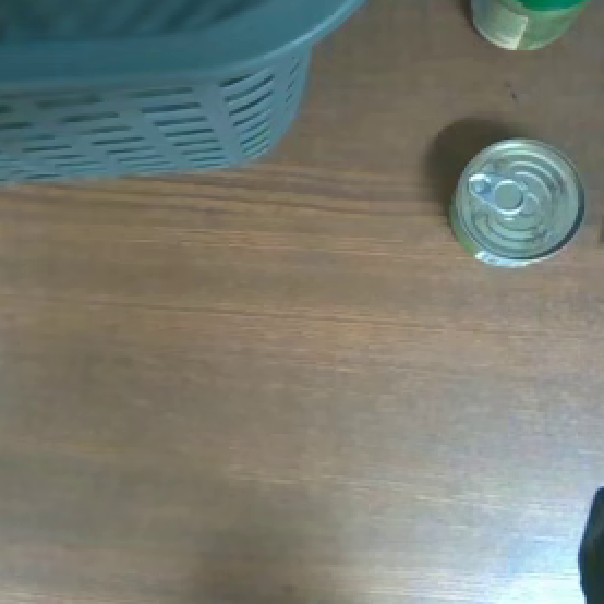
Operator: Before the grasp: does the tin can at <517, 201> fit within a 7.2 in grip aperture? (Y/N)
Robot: Y
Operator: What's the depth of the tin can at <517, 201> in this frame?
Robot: 429 mm
